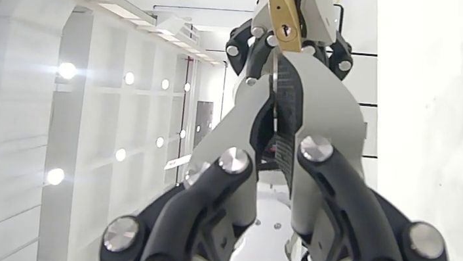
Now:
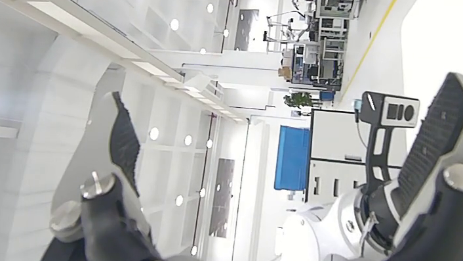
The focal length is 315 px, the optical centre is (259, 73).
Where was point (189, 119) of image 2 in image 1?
[165, 63]
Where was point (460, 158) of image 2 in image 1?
moved
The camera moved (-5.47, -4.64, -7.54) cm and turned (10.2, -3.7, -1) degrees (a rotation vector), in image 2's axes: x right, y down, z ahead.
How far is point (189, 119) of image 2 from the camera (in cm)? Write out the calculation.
Match in image 1: (165, 63)
Lens distortion: small
Corrected for the turn = (165, 63) rotated by (-10.2, 3.7, 1) degrees = (186, 118)
Shift in x = 186 − 189 = -3 px, too small to triangulate
Estimated depth ≈ 715.4 cm
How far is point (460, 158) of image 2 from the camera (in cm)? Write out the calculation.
Match in image 1: it moved, so can't triangulate
Estimated depth ≈ 9.1 cm
